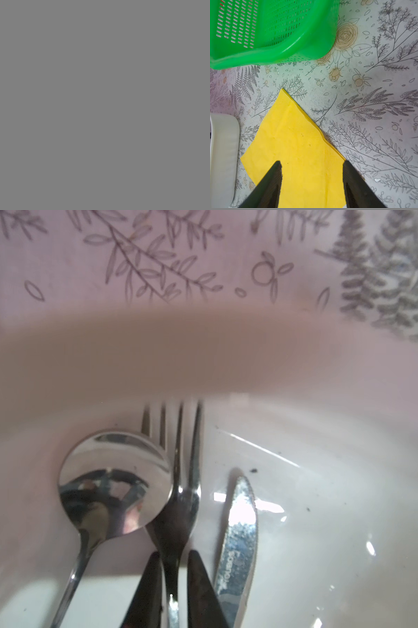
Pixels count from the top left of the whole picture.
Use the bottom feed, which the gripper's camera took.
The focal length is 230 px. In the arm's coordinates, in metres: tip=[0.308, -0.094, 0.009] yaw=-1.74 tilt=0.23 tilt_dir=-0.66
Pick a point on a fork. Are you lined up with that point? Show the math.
Fork: at (177, 517)
Where the gripper would land: (174, 564)
Error right in the image ≈ 0.001 m
Error up in the image ≈ 0.022 m
Image right, in the arm's axes = (cos(yaw), sin(yaw)) = (cos(-1.74), sin(-1.74)) = (-0.168, -0.986)
Image up, in the arm's axes = (-sin(yaw), cos(yaw)) = (0.986, -0.168)
Move = error right × image right + error up × image up = 0.001 × (-0.168, -0.986) + 0.022 × (0.986, -0.168) = (0.022, -0.005) m
New position = tip + move = (0.308, -0.094) + (0.022, -0.005) = (0.330, -0.099) m
Length of the move = √(0.022² + (-0.005)²) = 0.023 m
Lined up (within 0.02 m)? 0.023 ≥ 0.02, so no
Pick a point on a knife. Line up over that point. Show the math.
Knife: at (238, 536)
Where the gripper would land: (174, 564)
Error right in the image ≈ 0.027 m
Error up in the image ≈ 0.008 m
Image right, in the arm's axes = (cos(yaw), sin(yaw)) = (cos(-1.74), sin(-1.74)) = (-0.168, -0.986)
Image up, in the arm's axes = (-sin(yaw), cos(yaw)) = (0.986, -0.168)
Move = error right × image right + error up × image up = 0.027 × (-0.168, -0.986) + 0.008 × (0.986, -0.168) = (0.003, -0.028) m
New position = tip + move = (0.308, -0.094) + (0.003, -0.028) = (0.311, -0.122) m
Length of the move = √(0.003² + (-0.028)²) = 0.028 m
Lined up already (within 0.02 m)? 0.028 ≥ 0.02, so no
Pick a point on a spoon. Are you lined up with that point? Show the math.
Spoon: at (115, 485)
Where the gripper would land: (174, 564)
Error right in the image ≈ -0.020 m
Error up in the image ≈ 0.035 m
Image right, in the arm's axes = (cos(yaw), sin(yaw)) = (cos(-1.74), sin(-1.74)) = (-0.168, -0.986)
Image up, in the arm's axes = (-sin(yaw), cos(yaw)) = (0.986, -0.168)
Move = error right × image right + error up × image up = -0.020 × (-0.168, -0.986) + 0.035 × (0.986, -0.168) = (0.038, 0.014) m
New position = tip + move = (0.308, -0.094) + (0.038, 0.014) = (0.346, -0.080) m
Length of the move = √(0.038² + 0.014²) = 0.040 m
Lined up (within 0.02 m)? 0.040 ≥ 0.02, so no
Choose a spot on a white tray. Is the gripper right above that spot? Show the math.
White tray: at (358, 517)
Where the gripper would land: (174, 564)
Error right in the image ≈ 0.081 m
Error up in the image ≈ 0.012 m
Image right, in the arm's axes = (cos(yaw), sin(yaw)) = (cos(-1.74), sin(-1.74)) = (-0.168, -0.986)
Image up, in the arm's axes = (-sin(yaw), cos(yaw)) = (0.986, -0.168)
Move = error right × image right + error up × image up = 0.081 × (-0.168, -0.986) + 0.012 × (0.986, -0.168) = (-0.002, -0.082) m
New position = tip + move = (0.308, -0.094) + (-0.002, -0.082) = (0.306, -0.176) m
Length of the move = √((-0.002)² + (-0.082)²) = 0.082 m
Lined up (within 0.02 m)? 0.082 ≥ 0.02, so no
